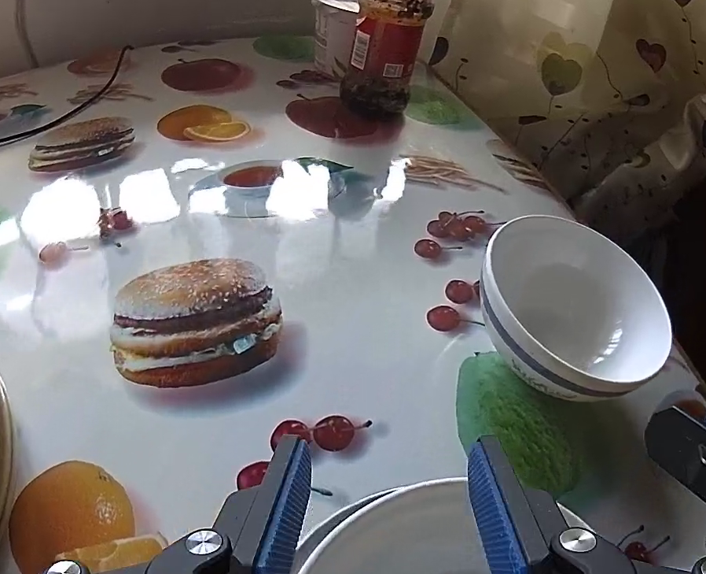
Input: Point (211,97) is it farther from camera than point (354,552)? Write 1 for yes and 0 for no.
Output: 1
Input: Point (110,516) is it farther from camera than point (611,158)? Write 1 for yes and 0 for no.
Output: 0
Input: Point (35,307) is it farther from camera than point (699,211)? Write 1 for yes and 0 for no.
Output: 0
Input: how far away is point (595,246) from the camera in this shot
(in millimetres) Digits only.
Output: 258
